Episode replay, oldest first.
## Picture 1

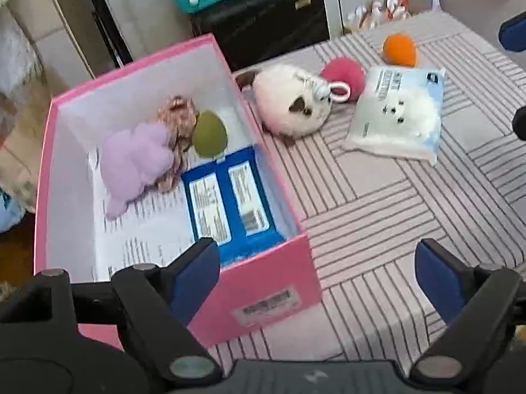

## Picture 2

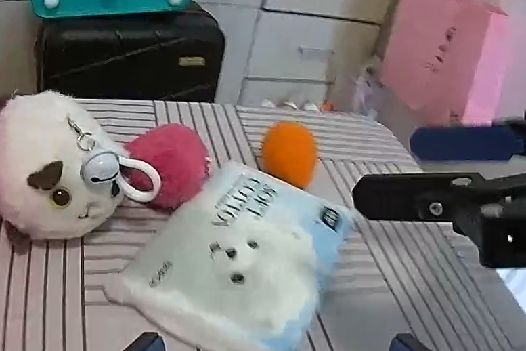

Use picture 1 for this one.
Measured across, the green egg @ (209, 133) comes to 0.037 meters.
